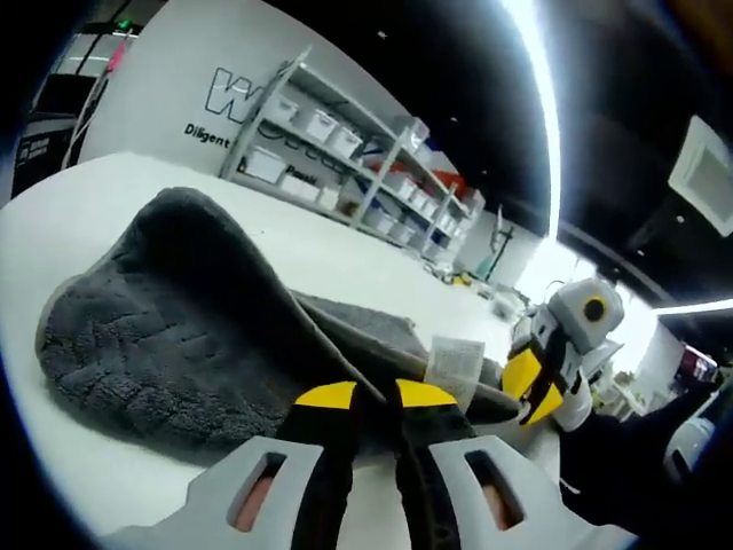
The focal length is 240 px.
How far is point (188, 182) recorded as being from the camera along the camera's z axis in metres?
0.485

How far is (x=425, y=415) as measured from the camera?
73mm

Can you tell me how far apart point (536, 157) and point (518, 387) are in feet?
12.611

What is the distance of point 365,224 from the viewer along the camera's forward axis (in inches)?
131.67

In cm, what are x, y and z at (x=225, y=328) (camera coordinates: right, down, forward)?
(-9.8, 3.6, 14.0)

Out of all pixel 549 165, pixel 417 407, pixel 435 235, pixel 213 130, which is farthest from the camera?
pixel 435 235

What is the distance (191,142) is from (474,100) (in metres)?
3.207

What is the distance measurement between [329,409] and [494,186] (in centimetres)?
531.0

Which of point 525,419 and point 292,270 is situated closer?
point 525,419

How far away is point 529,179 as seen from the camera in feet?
10.769

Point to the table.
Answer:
(344, 257)

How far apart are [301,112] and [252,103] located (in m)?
0.610

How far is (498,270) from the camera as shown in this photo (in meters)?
5.602

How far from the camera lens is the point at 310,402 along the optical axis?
85mm

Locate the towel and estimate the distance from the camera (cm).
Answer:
(196, 334), 12.3 cm

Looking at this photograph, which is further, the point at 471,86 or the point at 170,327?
the point at 471,86

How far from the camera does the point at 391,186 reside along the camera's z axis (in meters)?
3.110

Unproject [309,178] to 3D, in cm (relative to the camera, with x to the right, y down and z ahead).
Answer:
(-73.9, -116.3, 272.1)

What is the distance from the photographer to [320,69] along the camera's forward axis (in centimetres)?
199.2
